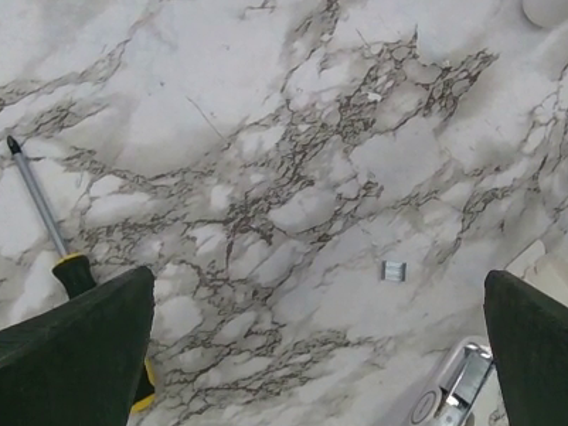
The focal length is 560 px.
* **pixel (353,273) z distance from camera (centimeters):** 32.1
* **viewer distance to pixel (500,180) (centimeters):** 34.0
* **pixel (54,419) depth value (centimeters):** 10.3
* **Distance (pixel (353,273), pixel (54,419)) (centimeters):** 23.2
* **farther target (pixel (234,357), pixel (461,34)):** pixel (461,34)
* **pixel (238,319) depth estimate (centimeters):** 31.0
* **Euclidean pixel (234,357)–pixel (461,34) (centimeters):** 24.7
